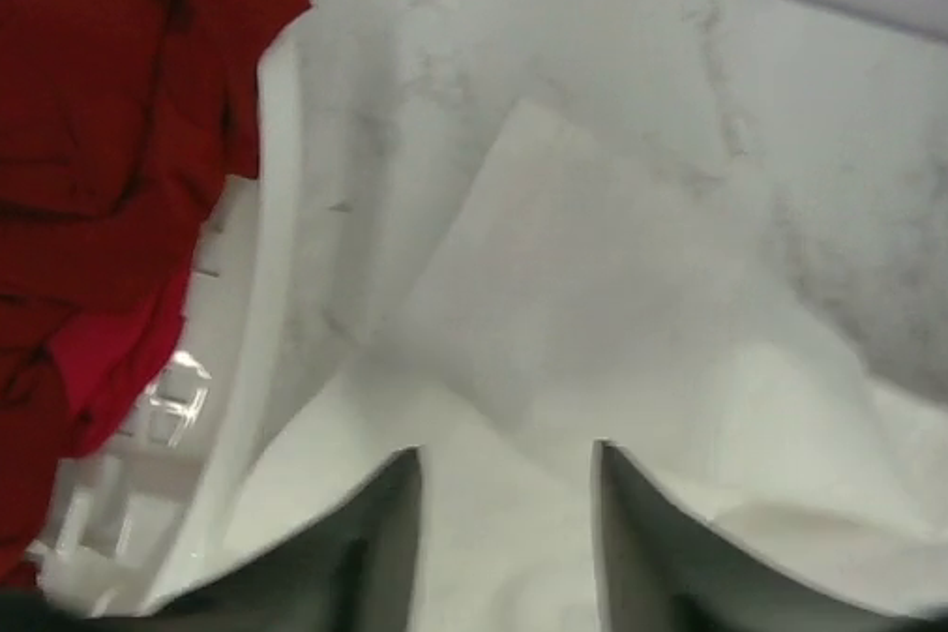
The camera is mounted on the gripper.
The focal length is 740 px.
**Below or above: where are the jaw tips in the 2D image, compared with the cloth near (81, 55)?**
Below

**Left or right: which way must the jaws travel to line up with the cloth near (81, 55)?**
Left

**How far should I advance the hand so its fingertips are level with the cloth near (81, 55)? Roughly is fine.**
8 in

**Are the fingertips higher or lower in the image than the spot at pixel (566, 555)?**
Higher

